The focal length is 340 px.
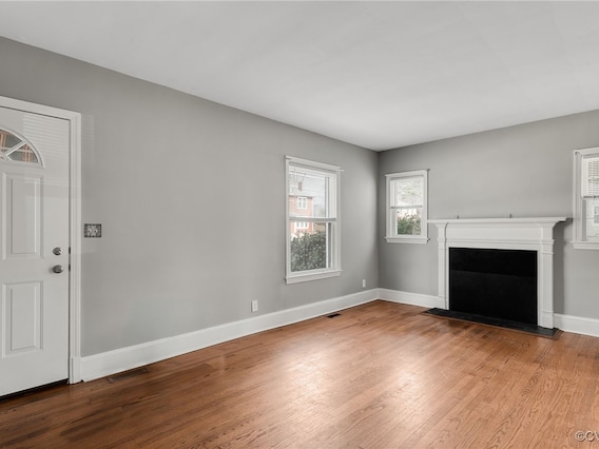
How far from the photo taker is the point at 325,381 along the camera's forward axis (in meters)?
2.87

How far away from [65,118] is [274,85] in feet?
5.99

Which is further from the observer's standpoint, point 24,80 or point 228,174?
point 228,174

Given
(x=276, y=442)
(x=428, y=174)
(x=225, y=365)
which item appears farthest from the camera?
(x=428, y=174)

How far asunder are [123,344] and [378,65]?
3341mm

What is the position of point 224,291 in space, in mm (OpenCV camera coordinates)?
(-847, 752, 3886)

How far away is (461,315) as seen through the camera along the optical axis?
487 centimetres

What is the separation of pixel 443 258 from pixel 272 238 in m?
2.72

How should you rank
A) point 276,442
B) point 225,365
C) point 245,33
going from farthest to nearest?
point 225,365 > point 245,33 > point 276,442

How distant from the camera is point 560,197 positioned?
169 inches

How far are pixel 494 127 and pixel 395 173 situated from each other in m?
1.66

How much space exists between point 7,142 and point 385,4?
287cm

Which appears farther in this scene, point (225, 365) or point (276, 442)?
point (225, 365)

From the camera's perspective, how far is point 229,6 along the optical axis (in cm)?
219

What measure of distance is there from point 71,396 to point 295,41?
3.17 m

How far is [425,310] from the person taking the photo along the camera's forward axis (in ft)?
17.2

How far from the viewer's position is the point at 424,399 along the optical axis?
254cm

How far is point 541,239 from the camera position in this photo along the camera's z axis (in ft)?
14.2

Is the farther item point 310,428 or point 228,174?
point 228,174

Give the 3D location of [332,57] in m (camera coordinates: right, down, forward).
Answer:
(0.27, -1.38, 2.83)

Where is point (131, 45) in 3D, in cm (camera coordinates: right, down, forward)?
(-130, -139, 269)

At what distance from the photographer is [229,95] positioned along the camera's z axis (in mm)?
3640

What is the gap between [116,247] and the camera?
3.11m
